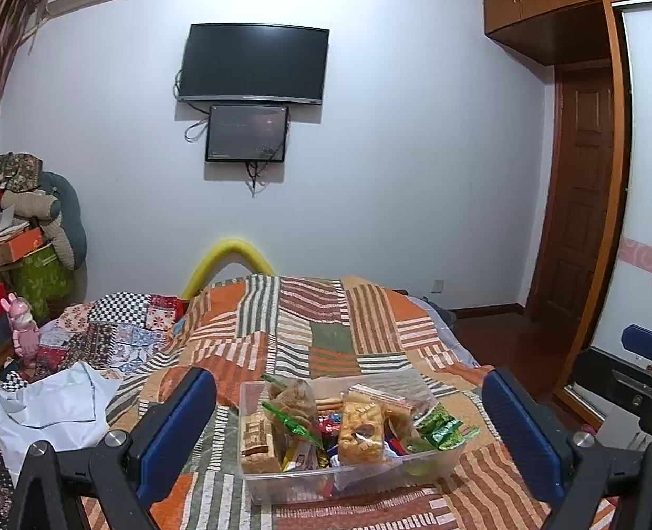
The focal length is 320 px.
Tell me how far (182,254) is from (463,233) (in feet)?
5.58

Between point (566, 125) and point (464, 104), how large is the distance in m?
0.84

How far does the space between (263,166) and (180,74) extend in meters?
0.69

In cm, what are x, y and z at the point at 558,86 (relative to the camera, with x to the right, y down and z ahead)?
(167.7, -135.9, 165.1)

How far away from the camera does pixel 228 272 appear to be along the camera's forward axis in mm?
1664

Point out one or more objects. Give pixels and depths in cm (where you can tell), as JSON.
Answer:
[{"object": "yellow cracker pack", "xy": [361, 425], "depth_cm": 30.6}, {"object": "white cloth", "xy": [51, 411]}, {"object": "pink toy", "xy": [22, 325]}, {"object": "clear plastic bin", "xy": [350, 488]}, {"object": "brown biscuit pack", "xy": [258, 438], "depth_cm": 29.5}]

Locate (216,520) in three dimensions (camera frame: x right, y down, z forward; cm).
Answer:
(-12.7, 27.4, 25.5)

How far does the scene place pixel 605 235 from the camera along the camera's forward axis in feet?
3.16

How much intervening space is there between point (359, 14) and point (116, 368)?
6.510ft

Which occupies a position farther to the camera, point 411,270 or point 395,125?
point 411,270

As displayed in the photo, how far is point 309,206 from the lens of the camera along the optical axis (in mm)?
1689

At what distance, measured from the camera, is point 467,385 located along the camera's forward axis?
0.50 m

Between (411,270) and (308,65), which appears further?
(411,270)

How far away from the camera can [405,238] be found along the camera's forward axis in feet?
6.15

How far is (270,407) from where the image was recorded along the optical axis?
0.30 m

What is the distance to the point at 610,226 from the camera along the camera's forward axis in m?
0.94

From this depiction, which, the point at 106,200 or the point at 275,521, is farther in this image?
the point at 106,200

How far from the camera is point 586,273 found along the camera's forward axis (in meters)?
1.58
